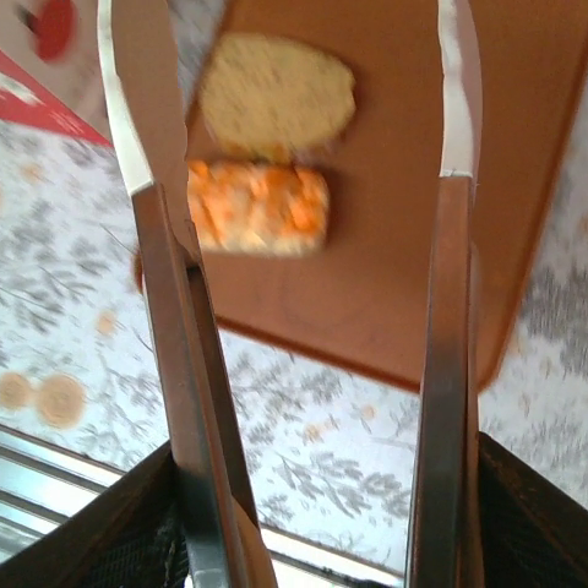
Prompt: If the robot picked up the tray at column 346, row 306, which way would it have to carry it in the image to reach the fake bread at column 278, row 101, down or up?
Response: up

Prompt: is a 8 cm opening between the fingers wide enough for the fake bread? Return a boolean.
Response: False

